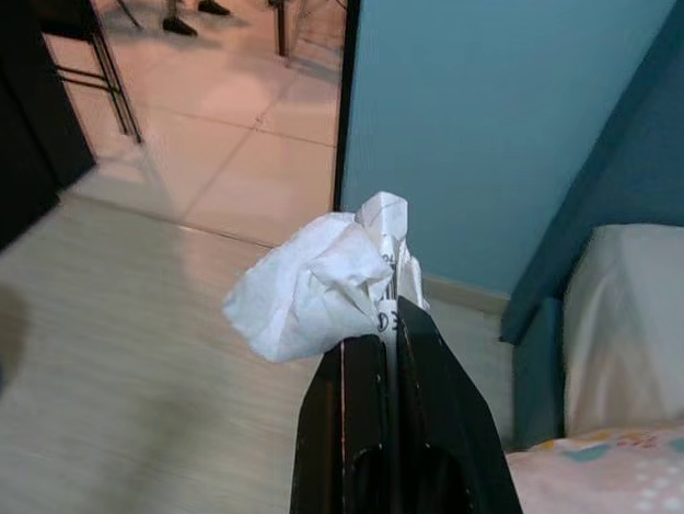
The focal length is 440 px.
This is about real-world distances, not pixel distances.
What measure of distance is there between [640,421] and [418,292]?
1.662ft

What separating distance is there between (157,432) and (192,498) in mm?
137

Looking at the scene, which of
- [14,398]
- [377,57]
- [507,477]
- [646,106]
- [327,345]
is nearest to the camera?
[507,477]

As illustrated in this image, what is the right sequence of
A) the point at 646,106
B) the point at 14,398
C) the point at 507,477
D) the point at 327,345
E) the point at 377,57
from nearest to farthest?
1. the point at 507,477
2. the point at 327,345
3. the point at 646,106
4. the point at 377,57
5. the point at 14,398

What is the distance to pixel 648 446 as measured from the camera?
13.37 inches

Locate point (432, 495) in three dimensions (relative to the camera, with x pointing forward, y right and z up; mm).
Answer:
(67, 14, -36)

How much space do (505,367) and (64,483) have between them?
2.876ft

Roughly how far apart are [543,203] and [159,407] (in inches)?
32.79

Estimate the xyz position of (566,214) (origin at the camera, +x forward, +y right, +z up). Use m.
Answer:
(0.766, 0.388, 0.074)

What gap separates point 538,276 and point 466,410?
2.785ft

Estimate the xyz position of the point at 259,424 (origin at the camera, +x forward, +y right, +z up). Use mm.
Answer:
(857, -157, -320)

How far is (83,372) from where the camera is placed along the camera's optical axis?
902 mm

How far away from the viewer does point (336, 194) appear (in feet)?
3.153

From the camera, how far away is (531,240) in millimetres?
907

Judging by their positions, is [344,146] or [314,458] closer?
[314,458]

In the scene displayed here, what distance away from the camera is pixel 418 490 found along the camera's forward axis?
68 millimetres

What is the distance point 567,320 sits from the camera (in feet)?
2.318

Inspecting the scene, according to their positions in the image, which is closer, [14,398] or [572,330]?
[572,330]

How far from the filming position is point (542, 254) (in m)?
0.836

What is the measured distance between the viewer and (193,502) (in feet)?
2.583

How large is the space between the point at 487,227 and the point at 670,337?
1.445ft

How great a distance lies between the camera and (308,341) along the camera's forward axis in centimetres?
8.9

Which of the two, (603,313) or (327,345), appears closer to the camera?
(327,345)
